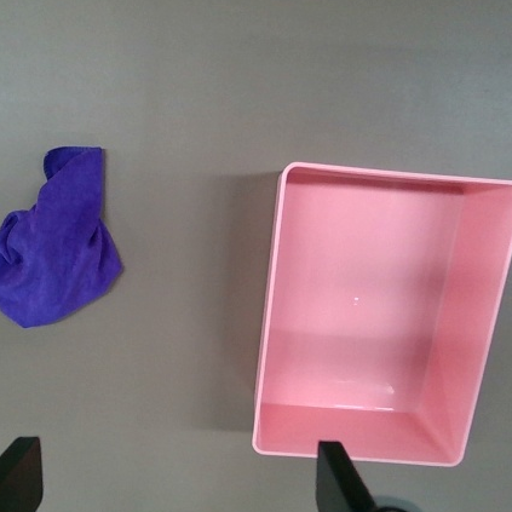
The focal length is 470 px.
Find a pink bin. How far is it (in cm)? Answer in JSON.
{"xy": [390, 262], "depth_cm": 57.6}
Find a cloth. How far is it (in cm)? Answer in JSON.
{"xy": [55, 262], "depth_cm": 54.0}
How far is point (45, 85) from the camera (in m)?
0.53
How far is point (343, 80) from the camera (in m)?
0.53
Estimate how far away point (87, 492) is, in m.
0.67
